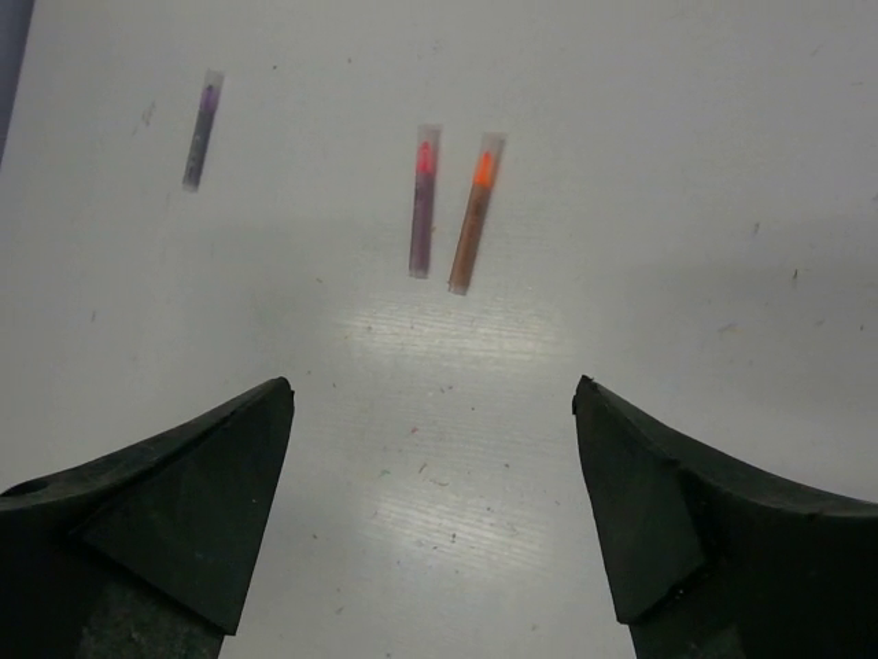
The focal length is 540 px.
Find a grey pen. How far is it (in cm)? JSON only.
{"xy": [200, 131], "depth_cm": 52.0}
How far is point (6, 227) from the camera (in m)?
0.63
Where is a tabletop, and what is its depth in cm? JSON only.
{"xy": [659, 206], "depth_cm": 34.8}
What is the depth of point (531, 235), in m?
0.38
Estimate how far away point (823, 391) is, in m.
0.30
